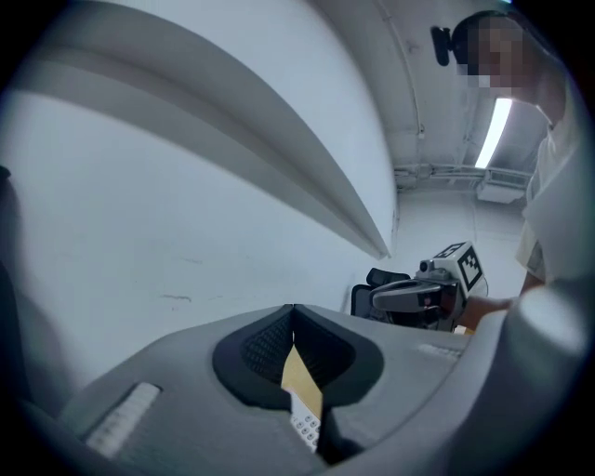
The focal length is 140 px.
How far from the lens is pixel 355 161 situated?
0.585m

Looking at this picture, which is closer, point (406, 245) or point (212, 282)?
point (212, 282)

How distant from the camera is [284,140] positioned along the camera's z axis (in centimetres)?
39.9

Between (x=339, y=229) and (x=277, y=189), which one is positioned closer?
(x=277, y=189)

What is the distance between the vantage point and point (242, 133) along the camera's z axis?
35.6cm

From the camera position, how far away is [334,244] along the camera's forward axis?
2.761 feet

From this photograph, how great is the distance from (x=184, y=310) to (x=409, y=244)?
360.3 centimetres

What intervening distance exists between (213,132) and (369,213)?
861mm

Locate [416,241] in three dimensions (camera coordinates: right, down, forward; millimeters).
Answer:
(2610, 104, 2507)

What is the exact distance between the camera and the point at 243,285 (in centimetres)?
41.2

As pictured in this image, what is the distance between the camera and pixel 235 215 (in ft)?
1.247

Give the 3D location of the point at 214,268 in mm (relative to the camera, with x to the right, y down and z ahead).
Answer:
(-223, 86, 344)

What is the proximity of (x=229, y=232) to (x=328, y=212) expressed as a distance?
1.794ft

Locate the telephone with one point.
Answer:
[305,430]

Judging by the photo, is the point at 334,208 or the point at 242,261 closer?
the point at 242,261

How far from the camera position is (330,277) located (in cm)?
83.9

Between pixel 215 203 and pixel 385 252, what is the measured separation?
2.464 metres

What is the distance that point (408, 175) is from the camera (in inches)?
89.89
